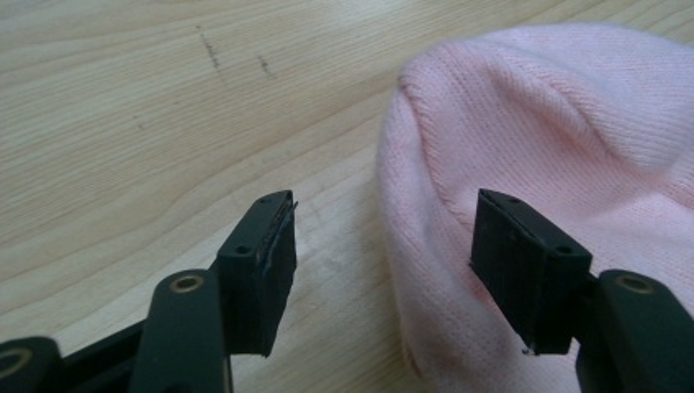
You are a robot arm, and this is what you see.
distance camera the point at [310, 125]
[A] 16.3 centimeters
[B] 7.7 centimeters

[A]

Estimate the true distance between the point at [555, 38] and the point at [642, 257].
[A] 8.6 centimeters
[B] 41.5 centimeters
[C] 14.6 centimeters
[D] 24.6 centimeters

[A]

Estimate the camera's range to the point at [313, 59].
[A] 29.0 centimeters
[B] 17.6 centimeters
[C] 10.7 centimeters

[B]

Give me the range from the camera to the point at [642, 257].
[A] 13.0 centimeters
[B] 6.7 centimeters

[A]

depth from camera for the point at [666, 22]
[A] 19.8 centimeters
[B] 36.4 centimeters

[A]

